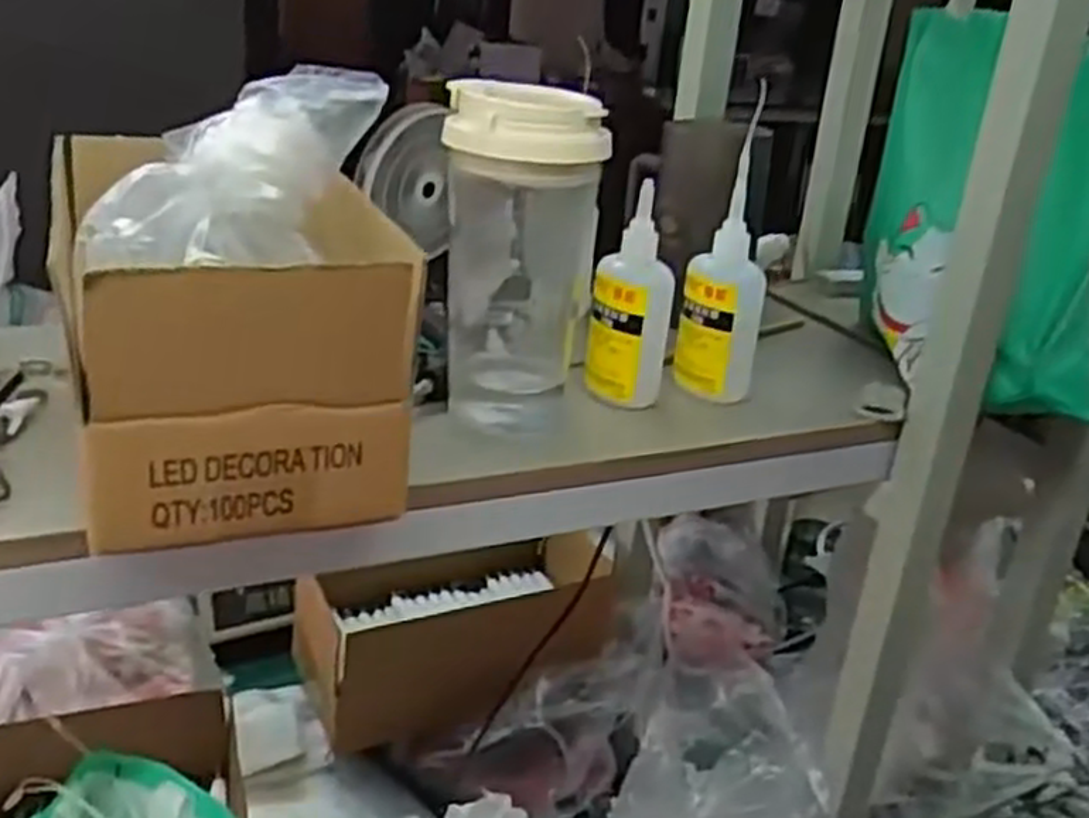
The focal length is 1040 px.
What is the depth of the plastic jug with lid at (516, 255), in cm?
60.0
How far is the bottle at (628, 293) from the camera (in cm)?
64.2
